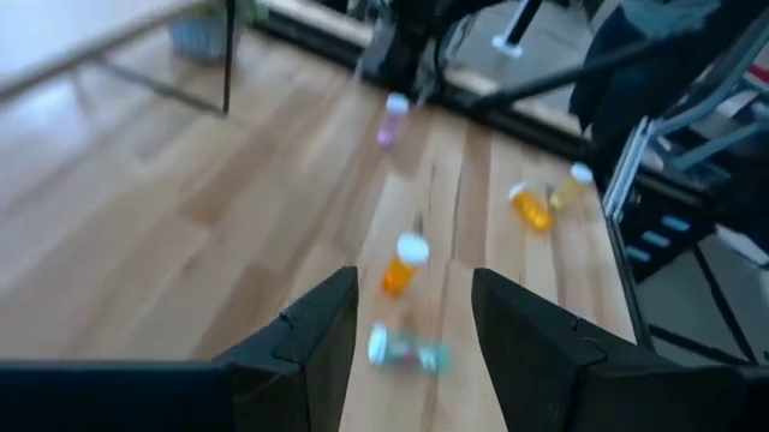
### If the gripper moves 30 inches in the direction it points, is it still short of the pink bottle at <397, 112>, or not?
no

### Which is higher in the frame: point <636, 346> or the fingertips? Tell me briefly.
In the frame, the fingertips appear higher than point <636, 346>.

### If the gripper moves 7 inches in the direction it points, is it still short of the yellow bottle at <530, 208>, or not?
yes

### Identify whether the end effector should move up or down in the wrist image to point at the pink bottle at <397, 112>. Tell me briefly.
Go up to aim at the pink bottle at <397, 112>.

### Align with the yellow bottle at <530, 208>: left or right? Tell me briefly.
Right, as far as I can tell.

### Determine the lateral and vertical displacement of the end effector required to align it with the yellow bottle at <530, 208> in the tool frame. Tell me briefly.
It's 6.7 inches right and 4.0 inches down.

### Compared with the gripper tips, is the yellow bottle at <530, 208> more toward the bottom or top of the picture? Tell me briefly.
The yellow bottle at <530, 208> is closer to the top edge than the gripper tips.

